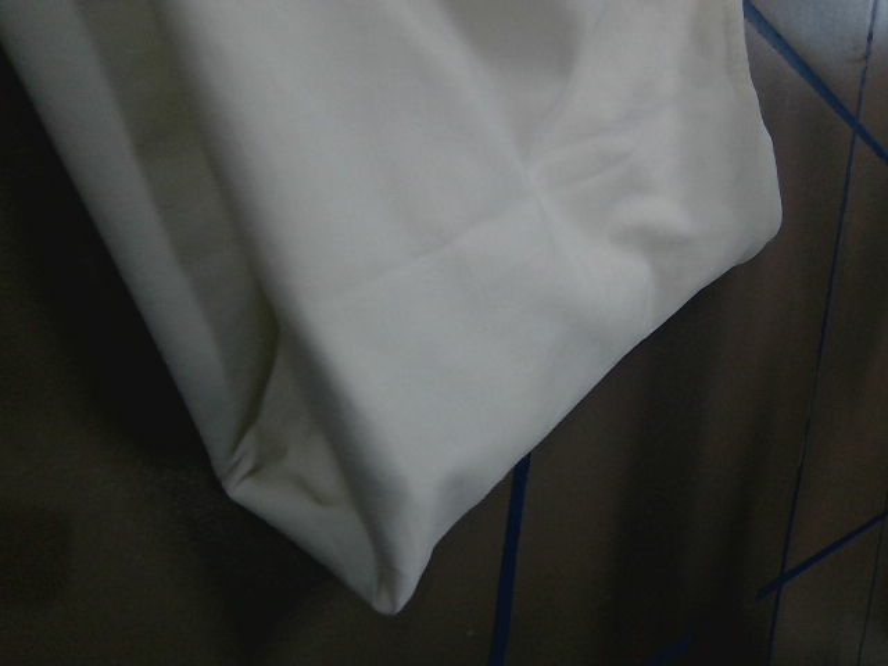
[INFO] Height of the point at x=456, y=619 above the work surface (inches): 0.0
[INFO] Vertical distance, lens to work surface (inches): 6.6
